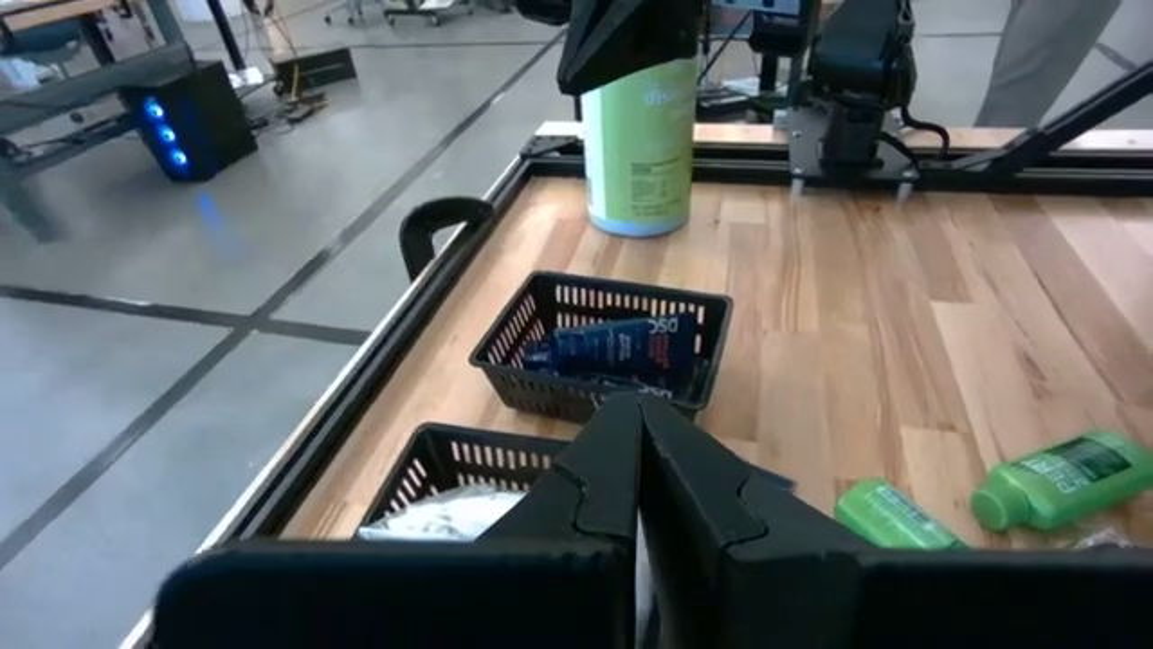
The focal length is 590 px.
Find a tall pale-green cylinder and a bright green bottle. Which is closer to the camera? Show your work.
Tall pale-green cylinder: pixel (638, 110), depth: about 50.8 cm
Bright green bottle: pixel (1042, 489), depth: about 30.3 cm
Comparison: 30.3 < 50.8
Closer: bright green bottle
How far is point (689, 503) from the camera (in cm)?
6.9
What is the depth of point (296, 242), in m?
2.504
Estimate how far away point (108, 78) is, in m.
3.030
